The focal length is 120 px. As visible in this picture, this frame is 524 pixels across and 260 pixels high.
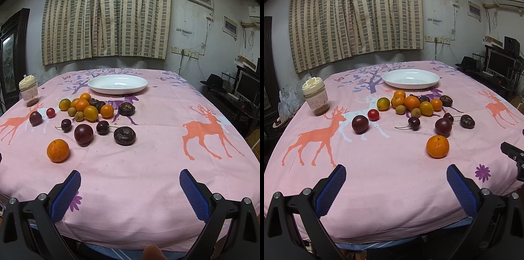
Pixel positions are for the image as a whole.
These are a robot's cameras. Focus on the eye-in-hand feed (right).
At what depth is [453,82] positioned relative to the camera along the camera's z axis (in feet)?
1.686

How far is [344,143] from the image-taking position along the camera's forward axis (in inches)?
10.41

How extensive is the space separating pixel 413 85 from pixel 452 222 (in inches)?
16.61

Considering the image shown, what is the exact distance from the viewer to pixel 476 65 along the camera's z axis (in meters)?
1.153

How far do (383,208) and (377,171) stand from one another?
0.068 metres

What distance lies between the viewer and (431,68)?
2.341 ft

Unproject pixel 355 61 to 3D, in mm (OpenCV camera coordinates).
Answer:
(-427, -750, 1142)

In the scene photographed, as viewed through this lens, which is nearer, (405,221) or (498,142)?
(405,221)

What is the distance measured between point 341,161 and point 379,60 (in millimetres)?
1274

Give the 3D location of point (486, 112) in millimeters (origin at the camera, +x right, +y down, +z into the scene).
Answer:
(302, -59, 319)

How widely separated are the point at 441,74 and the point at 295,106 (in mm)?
1376

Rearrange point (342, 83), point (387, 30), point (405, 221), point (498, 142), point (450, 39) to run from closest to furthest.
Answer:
point (405, 221)
point (498, 142)
point (342, 83)
point (387, 30)
point (450, 39)

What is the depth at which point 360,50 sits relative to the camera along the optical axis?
1.016m

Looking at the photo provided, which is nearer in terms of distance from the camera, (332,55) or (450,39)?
(332,55)

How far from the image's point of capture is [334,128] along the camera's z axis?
1.002ft

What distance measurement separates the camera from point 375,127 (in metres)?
0.301

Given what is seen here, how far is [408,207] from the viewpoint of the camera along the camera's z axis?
0.149 m
